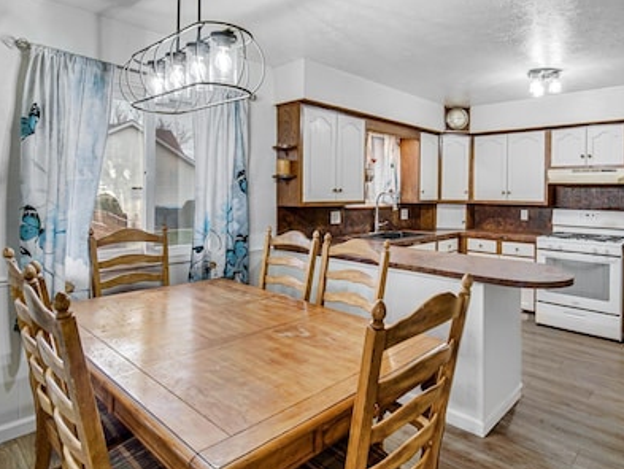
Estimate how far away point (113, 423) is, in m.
1.516
